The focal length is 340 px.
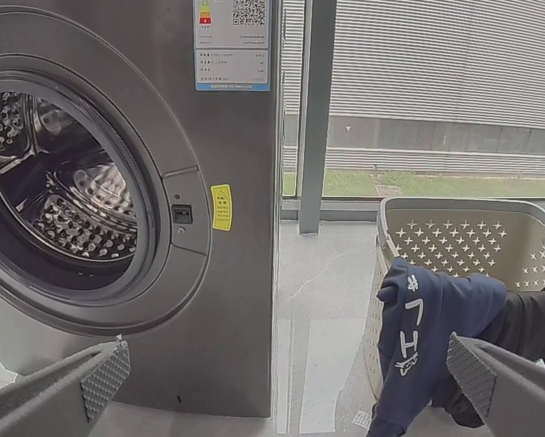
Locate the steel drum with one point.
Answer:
[52, 187]

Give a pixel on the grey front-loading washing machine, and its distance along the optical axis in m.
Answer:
(84, 103), 0.302 m

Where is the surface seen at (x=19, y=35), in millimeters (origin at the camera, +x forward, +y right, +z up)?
(264, -258, 175)

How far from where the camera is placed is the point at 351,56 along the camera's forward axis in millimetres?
976

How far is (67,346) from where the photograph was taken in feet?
1.703

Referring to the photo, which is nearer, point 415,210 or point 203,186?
point 203,186

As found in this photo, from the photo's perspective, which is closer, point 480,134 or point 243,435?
point 243,435

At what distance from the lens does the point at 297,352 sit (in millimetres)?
757

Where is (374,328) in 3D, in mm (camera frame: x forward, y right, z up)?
(657, 201, -222)

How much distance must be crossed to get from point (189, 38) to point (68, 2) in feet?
0.407

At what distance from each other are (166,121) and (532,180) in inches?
59.51

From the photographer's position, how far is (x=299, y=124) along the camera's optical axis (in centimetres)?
99.9

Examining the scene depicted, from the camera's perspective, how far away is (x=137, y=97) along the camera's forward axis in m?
0.297

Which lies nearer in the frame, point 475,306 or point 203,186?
point 203,186

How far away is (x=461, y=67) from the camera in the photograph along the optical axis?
0.981 m

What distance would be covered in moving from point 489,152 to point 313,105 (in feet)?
2.501

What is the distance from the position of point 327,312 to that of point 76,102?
0.743 meters

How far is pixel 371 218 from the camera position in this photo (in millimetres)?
1190

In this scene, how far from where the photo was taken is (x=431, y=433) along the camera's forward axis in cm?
57.2
